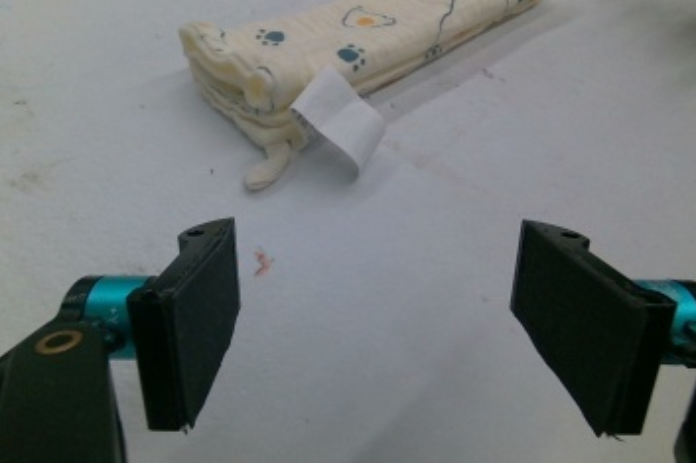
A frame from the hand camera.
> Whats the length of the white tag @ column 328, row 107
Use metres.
About 0.039 m.
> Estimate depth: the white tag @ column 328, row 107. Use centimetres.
About 18.4 cm.
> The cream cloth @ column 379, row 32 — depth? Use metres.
About 0.228 m.
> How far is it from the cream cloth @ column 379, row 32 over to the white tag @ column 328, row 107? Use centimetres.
About 7.4 cm.
